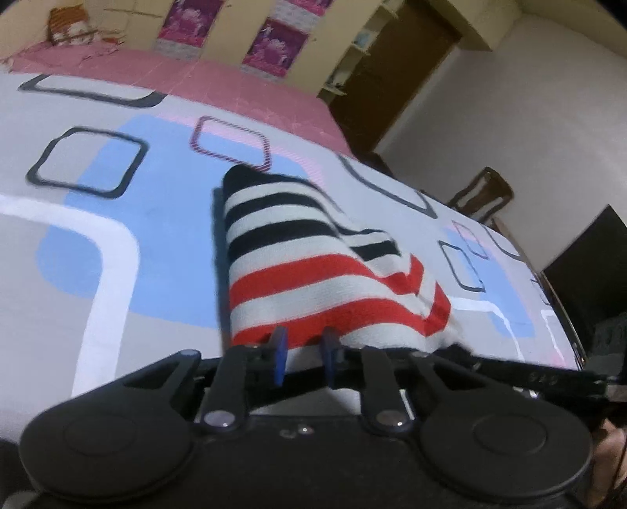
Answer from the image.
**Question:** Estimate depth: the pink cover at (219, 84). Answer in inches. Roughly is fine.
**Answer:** about 44 in

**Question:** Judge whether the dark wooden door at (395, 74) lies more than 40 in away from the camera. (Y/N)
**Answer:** Y

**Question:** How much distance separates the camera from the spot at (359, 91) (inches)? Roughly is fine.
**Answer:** about 99 in

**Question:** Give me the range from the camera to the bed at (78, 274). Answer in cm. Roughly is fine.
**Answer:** about 13 cm

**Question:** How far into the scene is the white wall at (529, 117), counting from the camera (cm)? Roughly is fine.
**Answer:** about 160 cm

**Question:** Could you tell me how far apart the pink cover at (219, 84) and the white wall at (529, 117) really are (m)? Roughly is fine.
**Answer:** about 2.25 m

